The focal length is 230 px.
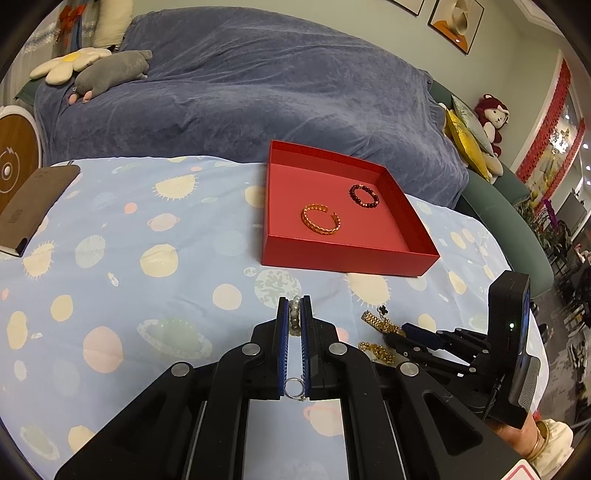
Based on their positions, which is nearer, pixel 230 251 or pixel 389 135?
pixel 230 251

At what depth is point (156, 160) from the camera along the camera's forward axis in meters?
0.33

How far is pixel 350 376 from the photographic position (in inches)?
2.42

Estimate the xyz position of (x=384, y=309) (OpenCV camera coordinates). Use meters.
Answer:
(0.107, 0.075, 0.259)

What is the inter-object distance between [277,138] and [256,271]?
64.8 centimetres

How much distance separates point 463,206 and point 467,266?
34.95 inches

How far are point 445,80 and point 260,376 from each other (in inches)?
85.68

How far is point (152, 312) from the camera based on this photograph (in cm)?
18.1

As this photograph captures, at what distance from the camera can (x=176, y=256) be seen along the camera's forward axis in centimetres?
22.9

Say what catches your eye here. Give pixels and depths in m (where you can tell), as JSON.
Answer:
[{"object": "brown notebook", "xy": [33, 207]}, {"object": "blue throw", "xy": [258, 88], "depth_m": 0.817}]

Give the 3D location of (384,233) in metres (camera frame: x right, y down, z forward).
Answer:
(0.144, -0.024, 0.358)

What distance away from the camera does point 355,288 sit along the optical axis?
27.0cm

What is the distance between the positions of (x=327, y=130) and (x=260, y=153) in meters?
0.26

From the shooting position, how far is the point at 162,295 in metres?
0.20

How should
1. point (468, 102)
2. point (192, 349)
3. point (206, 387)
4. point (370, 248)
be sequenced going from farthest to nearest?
point (468, 102) → point (370, 248) → point (192, 349) → point (206, 387)

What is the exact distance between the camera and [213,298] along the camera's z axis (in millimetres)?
213

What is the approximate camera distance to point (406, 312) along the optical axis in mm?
267

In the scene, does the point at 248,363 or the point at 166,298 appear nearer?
the point at 248,363
